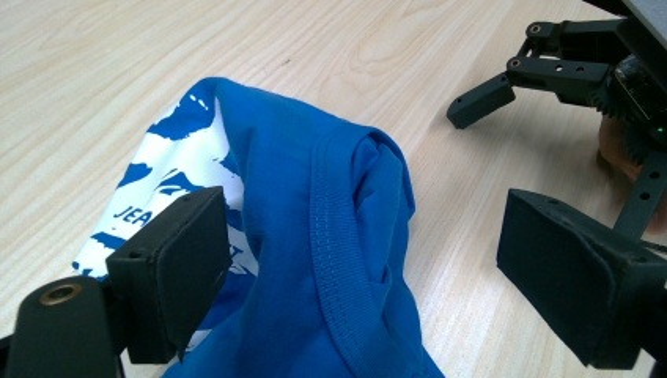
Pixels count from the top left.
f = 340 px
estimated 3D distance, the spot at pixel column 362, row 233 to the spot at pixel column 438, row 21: 248 millimetres.
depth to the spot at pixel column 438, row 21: 289 millimetres.
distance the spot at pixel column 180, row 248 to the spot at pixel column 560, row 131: 268 millimetres.
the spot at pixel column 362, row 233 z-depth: 115 millimetres.
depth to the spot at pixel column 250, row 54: 246 millimetres.
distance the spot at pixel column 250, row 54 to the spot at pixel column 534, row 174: 212 millimetres.
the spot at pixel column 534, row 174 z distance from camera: 225 millimetres.
